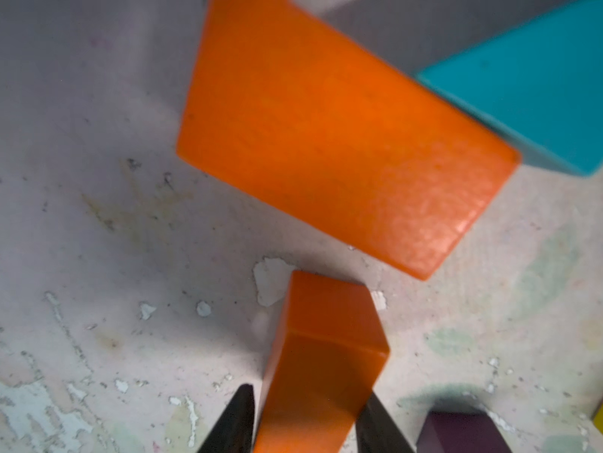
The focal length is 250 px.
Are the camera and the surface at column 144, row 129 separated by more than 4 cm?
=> yes
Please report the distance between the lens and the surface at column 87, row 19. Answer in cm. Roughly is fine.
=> 6
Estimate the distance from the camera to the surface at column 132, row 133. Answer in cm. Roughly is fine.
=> 7
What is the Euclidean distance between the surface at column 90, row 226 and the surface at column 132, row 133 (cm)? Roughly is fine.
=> 4
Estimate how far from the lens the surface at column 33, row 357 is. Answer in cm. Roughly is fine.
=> 11
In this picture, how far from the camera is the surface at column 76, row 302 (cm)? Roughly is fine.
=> 10
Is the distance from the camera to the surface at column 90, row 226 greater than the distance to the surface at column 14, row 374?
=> no
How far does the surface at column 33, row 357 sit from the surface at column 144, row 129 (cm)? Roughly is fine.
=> 12
